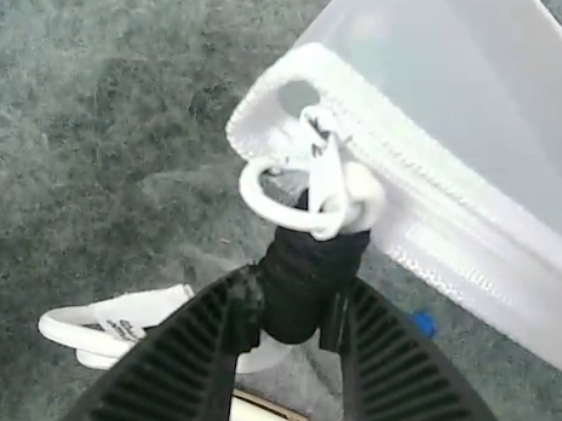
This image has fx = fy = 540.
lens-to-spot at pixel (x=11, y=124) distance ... 0.27 metres
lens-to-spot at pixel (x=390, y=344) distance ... 0.10 metres
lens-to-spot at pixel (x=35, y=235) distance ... 0.26 metres
